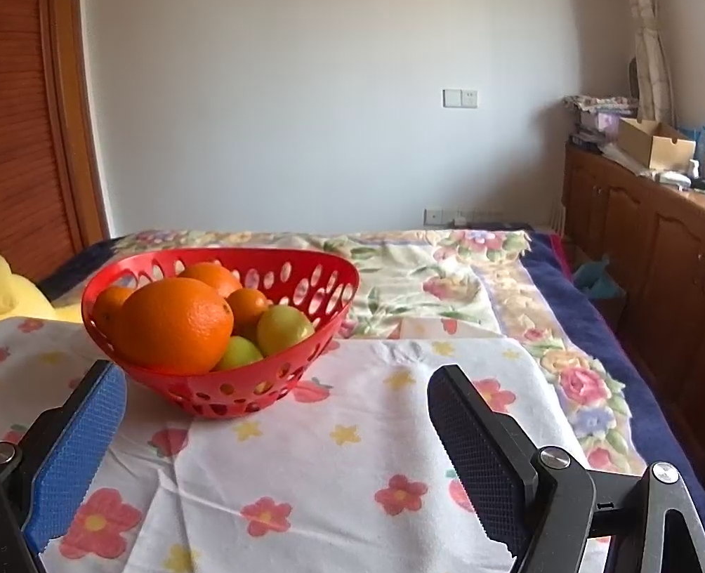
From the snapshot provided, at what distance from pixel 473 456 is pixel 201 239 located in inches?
55.45

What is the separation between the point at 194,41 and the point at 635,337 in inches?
92.36

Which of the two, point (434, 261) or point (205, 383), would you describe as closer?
point (205, 383)

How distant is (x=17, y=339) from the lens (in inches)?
16.29

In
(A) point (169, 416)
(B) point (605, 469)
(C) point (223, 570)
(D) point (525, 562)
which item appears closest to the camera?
(D) point (525, 562)

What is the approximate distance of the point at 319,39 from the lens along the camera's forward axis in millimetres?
1759

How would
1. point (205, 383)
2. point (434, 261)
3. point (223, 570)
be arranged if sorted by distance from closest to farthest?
point (223, 570) < point (205, 383) < point (434, 261)

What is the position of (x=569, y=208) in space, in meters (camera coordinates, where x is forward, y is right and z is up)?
(1.988, 1.121, 0.365)

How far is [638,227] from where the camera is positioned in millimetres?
1383

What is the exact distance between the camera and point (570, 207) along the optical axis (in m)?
1.98

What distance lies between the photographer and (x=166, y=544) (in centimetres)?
22.7

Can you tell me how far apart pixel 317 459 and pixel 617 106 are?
6.516ft

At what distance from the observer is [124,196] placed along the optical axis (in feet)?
7.00

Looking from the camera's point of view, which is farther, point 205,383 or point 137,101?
point 137,101

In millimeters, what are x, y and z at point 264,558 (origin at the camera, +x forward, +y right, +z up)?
(229, -47, -172)

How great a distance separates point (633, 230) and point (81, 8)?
9.286ft

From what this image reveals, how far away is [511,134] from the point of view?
6.355ft

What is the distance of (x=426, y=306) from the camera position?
1.05 meters

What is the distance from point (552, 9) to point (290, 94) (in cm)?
139.6

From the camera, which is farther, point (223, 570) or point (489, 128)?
point (489, 128)

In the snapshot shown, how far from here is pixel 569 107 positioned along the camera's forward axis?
1820 mm

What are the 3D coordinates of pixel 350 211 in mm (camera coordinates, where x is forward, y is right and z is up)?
(2147, -6, 372)

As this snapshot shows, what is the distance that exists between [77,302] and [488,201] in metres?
1.88
